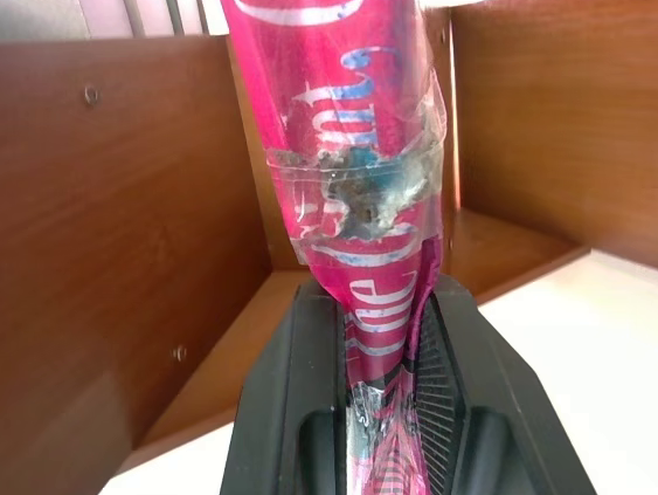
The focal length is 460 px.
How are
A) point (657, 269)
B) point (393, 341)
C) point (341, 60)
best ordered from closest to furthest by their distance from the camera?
point (341, 60) → point (393, 341) → point (657, 269)

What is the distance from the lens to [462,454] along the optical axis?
6.5 centimetres

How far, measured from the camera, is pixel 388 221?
6.5cm

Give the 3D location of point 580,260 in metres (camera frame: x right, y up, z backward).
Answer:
(0.181, -0.009, -0.331)

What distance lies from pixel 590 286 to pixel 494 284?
0.267 ft

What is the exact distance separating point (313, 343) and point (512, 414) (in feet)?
0.094

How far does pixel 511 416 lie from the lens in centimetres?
6.1

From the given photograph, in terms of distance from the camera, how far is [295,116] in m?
0.061

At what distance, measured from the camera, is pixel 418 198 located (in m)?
0.065

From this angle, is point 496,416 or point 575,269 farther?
point 575,269

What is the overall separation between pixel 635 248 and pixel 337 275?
0.288m

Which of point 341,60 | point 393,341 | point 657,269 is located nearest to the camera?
point 341,60

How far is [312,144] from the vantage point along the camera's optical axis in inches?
2.42

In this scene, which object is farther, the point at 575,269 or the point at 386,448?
the point at 575,269

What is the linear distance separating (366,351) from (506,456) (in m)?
0.028

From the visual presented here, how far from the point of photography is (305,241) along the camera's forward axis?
0.229 ft

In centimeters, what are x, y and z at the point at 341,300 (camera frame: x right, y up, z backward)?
(0.2, -0.9, -7.5)

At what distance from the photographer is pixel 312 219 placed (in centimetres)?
6.7

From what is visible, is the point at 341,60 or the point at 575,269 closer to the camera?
the point at 341,60

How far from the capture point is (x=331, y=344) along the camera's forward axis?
0.224 ft

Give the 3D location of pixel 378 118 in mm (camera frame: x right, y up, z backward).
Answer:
(6, 17, -60)

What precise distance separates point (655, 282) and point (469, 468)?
11.38 inches

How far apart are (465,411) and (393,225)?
0.027 meters
